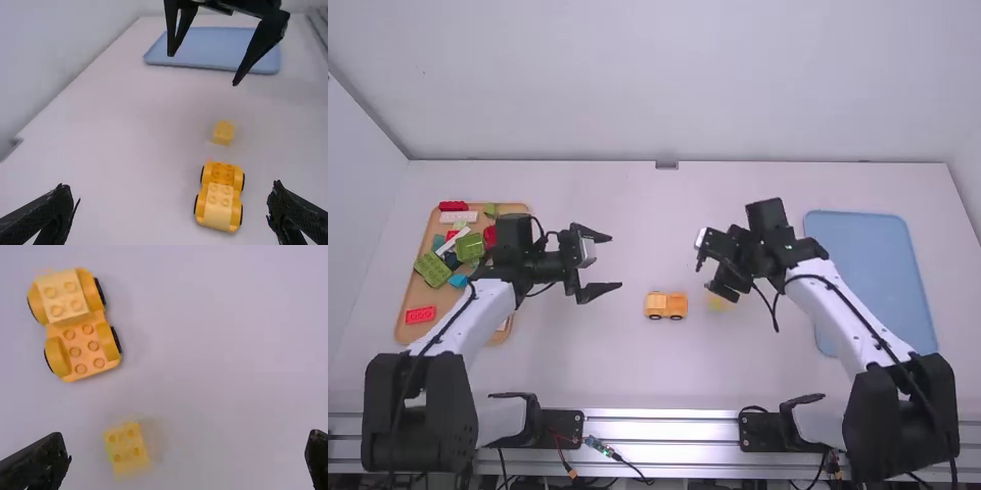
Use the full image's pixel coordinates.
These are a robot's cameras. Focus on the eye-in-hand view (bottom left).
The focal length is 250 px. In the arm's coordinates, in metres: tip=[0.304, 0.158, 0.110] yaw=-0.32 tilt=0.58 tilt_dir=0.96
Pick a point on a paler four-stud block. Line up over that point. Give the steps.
Paler four-stud block: pixel (63, 296)
Going straight down, the gripper lands at: (159, 406)
Error right in the image ≈ -0.080 m
Error up in the image ≈ 0.094 m
Image right, in the arm's axes = (cos(yaw), sin(yaw)) = (cos(-0.32), sin(-0.32)) = (0.949, -0.315)
Image up, in the arm's axes = (-sin(yaw), cos(yaw)) = (0.315, 0.949)
Move = error right × image right + error up × image up = -0.080 × (0.949, -0.315) + 0.094 × (0.315, 0.949) = (-0.046, 0.114) m
New position = tip + move = (0.304, 0.158) + (-0.046, 0.114) = (0.258, 0.272) m
Length of the move = √((-0.046)² + 0.114²) = 0.123 m
Already lined up (within 0.02 m)? 0.123 ≥ 0.02, so no
